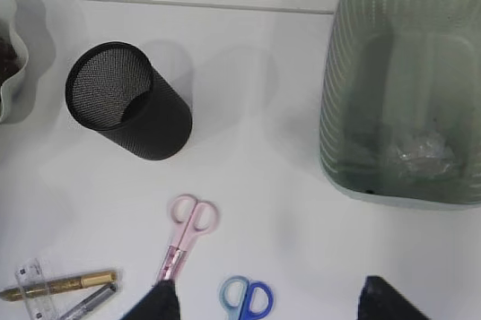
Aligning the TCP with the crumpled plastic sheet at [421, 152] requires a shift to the right.
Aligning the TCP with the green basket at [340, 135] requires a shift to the right.
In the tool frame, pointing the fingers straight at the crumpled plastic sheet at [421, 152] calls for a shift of 14.0 centimetres right and 5.0 centimetres down.
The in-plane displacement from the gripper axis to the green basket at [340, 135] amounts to 8.1 centimetres right and 5.3 centimetres down.
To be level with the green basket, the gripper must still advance 32.5 centimetres.
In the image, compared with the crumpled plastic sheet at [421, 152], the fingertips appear lower.
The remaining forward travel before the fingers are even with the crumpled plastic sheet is 26.2 centimetres.
